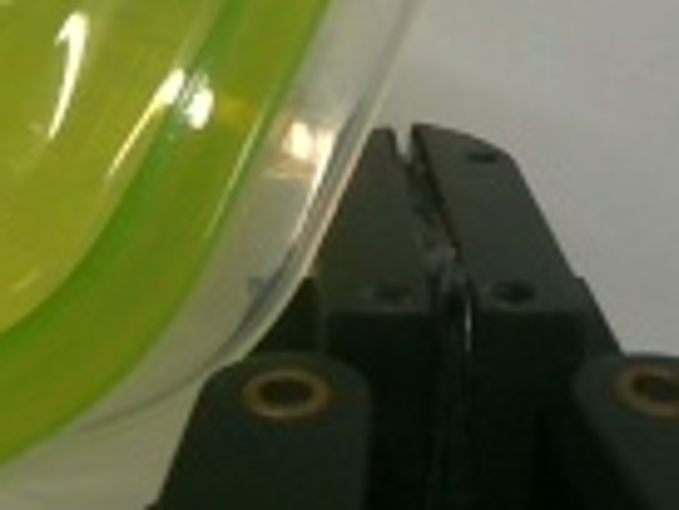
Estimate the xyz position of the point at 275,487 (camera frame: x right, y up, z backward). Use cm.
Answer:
(-0.4, -1.4, -6.5)

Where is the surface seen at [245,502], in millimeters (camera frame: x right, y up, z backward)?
(-6, -14, -64)

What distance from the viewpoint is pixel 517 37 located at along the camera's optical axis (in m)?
0.144

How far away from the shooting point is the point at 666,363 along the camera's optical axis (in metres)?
0.076

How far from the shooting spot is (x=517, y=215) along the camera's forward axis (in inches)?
3.61

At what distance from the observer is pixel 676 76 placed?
0.452 feet

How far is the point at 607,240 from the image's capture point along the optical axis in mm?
134

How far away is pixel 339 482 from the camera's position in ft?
0.214

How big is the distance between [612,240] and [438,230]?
0.152 feet

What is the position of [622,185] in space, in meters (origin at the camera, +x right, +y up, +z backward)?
(0.035, 0.009, -0.135)

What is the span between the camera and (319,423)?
71 mm

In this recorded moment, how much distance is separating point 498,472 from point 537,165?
6.6 cm

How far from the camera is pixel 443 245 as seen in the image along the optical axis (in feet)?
0.299

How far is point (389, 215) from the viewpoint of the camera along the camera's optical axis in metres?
0.095
